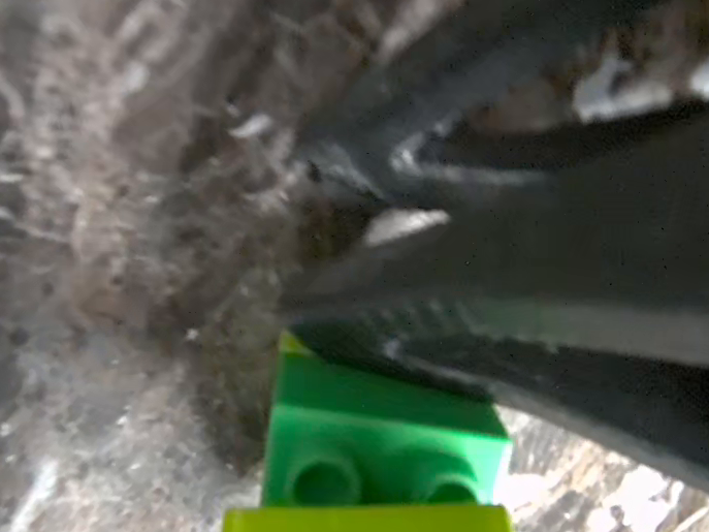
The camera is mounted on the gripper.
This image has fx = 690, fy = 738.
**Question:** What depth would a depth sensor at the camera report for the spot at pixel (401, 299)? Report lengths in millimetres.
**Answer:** 78 millimeters

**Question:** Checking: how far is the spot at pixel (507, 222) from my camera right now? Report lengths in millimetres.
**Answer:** 69 millimeters

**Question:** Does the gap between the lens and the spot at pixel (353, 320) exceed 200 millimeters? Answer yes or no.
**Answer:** no

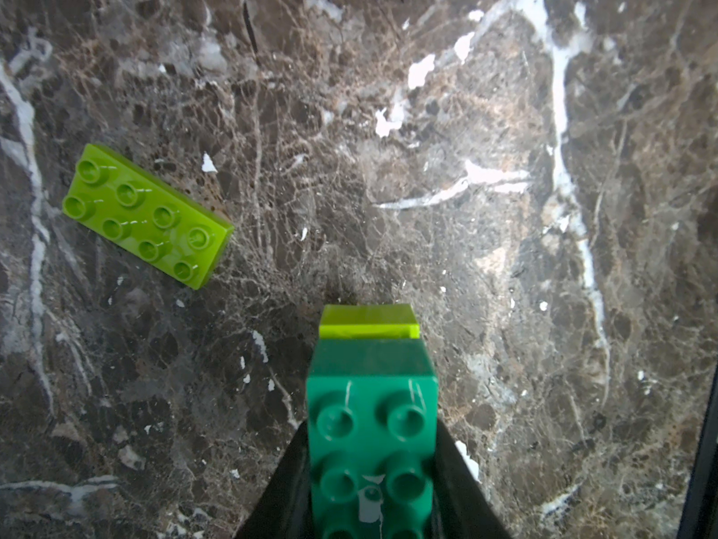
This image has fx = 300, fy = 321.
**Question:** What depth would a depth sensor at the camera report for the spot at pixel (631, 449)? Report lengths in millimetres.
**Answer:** 179 millimeters

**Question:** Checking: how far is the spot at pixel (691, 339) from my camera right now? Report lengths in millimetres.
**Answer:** 160 millimeters

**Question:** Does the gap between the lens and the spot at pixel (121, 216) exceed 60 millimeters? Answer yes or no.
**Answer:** yes

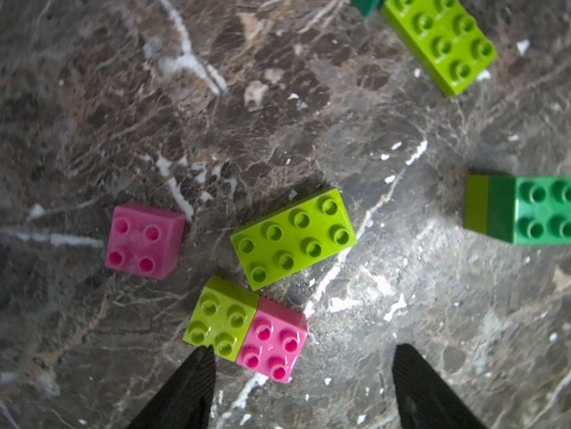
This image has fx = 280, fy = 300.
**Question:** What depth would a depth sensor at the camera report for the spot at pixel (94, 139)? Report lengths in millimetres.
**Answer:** 167 millimeters

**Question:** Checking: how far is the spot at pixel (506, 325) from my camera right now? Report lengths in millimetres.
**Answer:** 178 millimeters

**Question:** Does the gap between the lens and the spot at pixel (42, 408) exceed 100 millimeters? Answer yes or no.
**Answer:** yes

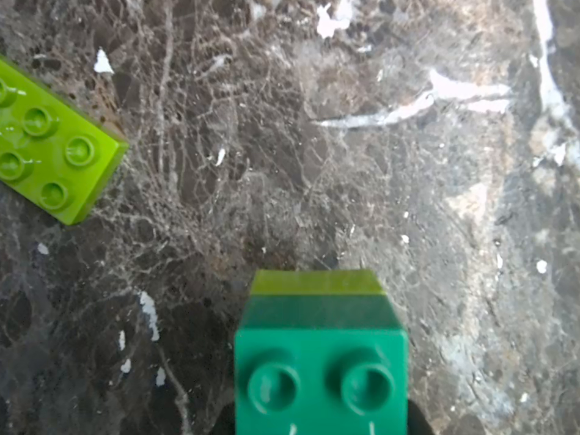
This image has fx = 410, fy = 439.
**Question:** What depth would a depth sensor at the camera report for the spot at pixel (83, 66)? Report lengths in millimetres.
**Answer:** 145 millimeters

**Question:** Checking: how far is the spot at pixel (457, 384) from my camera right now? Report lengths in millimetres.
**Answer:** 159 millimeters

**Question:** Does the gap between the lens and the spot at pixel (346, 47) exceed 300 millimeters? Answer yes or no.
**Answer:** no

